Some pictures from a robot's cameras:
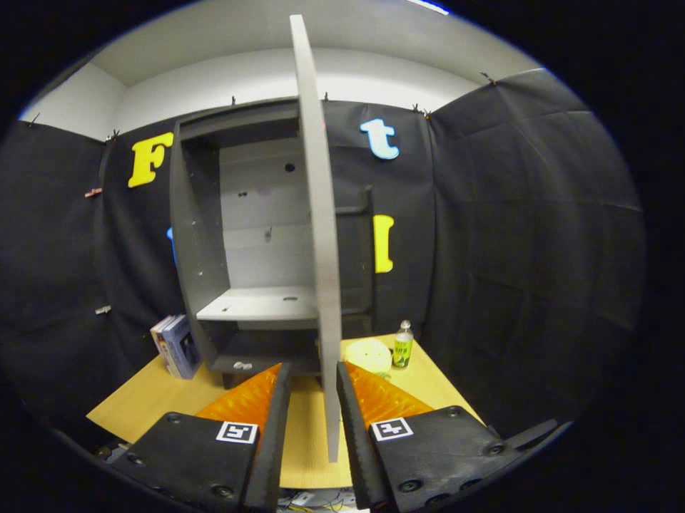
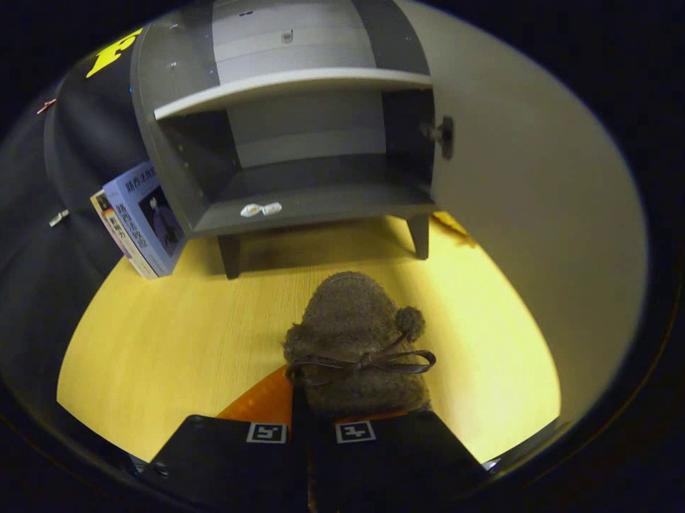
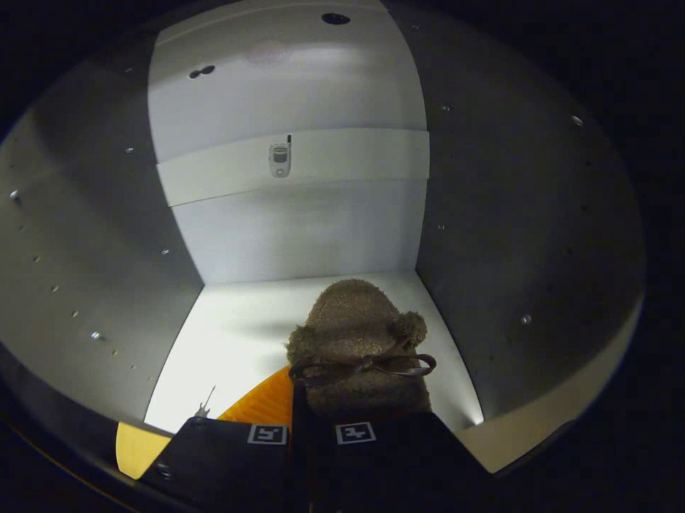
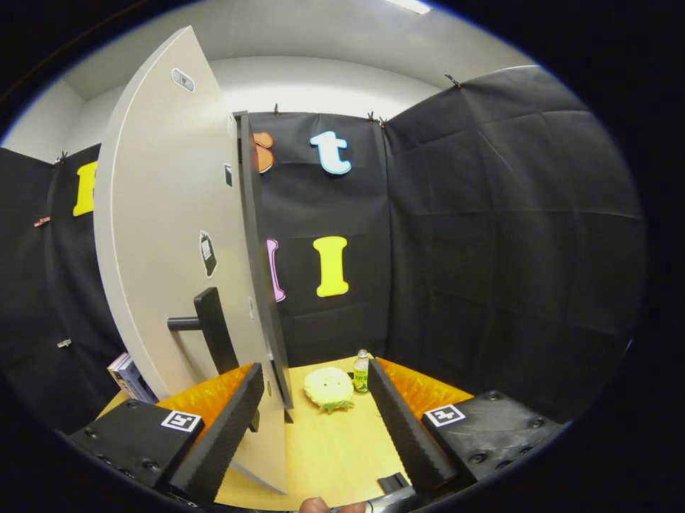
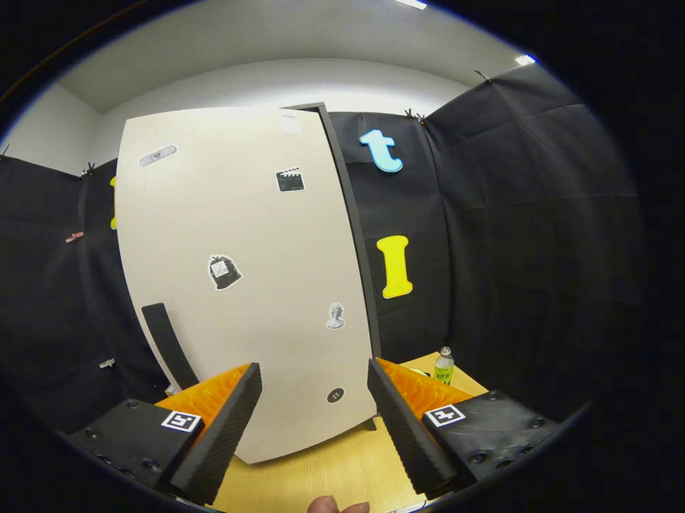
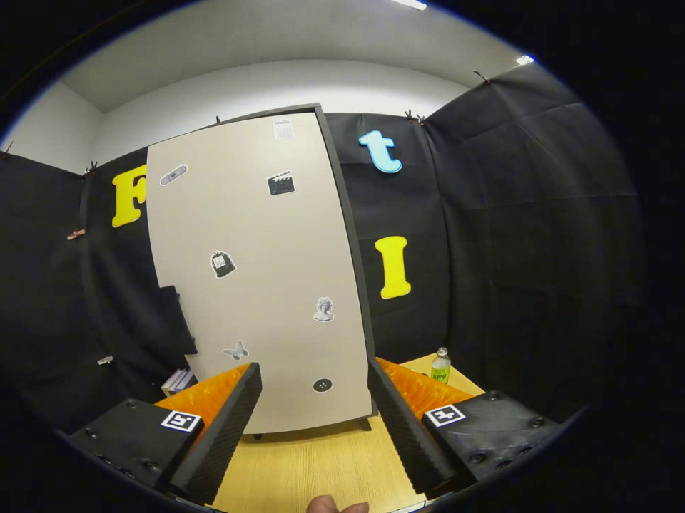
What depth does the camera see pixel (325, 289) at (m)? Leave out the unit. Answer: 0.358
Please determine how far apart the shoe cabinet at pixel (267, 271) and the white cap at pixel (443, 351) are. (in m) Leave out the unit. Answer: 0.597
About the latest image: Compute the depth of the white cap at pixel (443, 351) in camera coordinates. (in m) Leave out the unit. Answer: 0.616
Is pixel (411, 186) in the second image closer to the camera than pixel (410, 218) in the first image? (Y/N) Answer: Y
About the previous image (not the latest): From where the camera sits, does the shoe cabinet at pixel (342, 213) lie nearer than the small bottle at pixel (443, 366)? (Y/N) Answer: Y
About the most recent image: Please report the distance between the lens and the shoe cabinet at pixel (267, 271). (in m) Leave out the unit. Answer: 0.334
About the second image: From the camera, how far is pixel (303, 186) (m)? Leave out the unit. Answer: 0.354
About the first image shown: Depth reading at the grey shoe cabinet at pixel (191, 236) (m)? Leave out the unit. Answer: 0.533
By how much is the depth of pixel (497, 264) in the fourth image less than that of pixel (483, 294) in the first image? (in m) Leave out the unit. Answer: 0.193
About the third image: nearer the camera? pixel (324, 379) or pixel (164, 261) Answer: pixel (324, 379)
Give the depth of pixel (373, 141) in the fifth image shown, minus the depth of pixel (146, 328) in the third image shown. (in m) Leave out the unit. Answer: 0.742
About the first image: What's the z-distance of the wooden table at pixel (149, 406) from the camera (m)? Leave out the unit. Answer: 0.390
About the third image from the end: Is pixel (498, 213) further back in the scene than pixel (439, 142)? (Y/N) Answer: N
